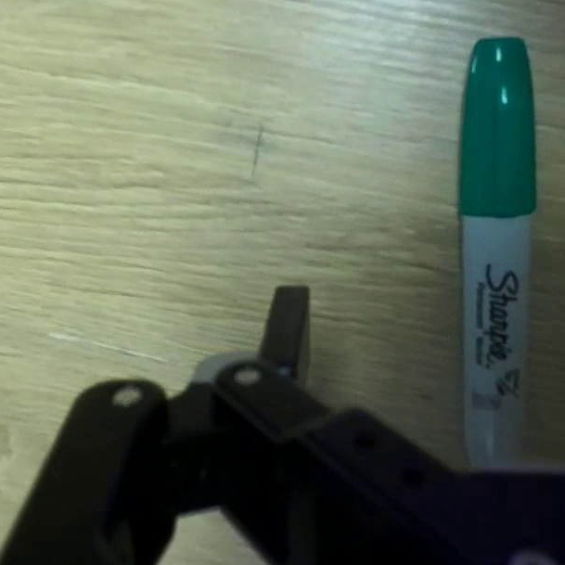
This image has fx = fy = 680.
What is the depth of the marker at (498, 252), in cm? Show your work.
Real span ~ 2.0 cm
Edges: (461, 252), (530, 252)
Span in pixels = 530 - 461 = 69 px
Depth = focal length * real span / span in pixels = 680 * 2.0 / 69 = 19.7 cm
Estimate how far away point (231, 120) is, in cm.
21.9
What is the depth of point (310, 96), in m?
0.215
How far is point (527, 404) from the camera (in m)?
0.227
